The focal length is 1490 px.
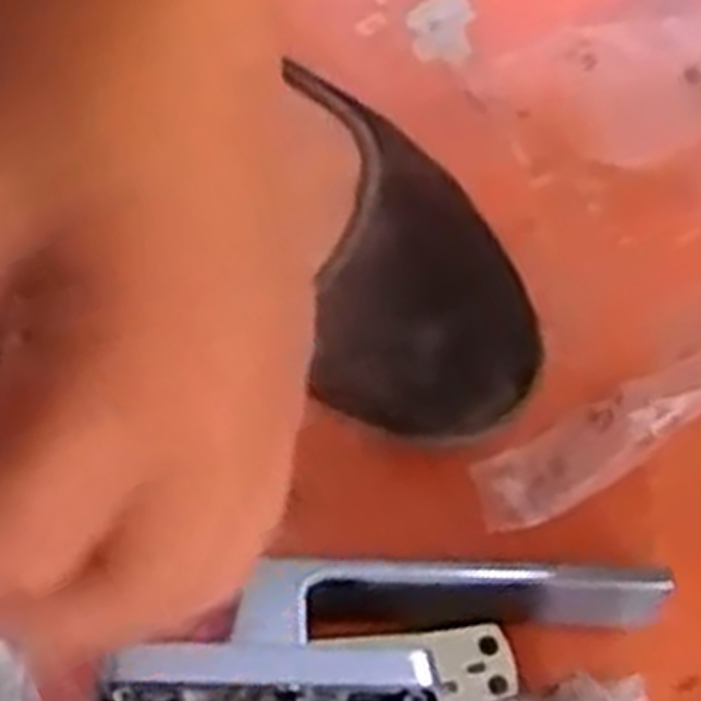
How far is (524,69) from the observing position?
0.547 m

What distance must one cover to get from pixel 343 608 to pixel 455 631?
3.7cm

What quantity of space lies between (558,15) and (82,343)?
38.9cm

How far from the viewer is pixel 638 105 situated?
56.0cm

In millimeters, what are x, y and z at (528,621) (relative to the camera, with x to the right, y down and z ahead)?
(56, 86, 473)

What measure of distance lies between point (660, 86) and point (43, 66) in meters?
0.367

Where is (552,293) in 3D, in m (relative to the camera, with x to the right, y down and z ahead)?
(0.070, -0.019, 0.531)

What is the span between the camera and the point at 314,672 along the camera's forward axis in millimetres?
431

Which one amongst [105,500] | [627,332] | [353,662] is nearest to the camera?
[105,500]

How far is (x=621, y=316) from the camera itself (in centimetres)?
53.3

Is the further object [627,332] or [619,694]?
[627,332]

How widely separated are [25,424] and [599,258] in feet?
1.143

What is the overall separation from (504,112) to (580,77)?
0.030 m

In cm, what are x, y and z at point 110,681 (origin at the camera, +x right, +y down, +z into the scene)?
(-6.8, 9.4, 41.5)

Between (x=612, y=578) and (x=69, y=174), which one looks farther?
(x=612, y=578)

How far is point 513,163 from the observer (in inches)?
21.42

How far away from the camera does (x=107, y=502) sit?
22.7 centimetres

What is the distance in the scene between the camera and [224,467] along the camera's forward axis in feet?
0.784

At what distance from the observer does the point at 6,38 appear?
240mm

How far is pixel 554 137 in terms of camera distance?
0.549 meters

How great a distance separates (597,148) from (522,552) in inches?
6.30

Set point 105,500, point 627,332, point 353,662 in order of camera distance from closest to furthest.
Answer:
point 105,500, point 353,662, point 627,332
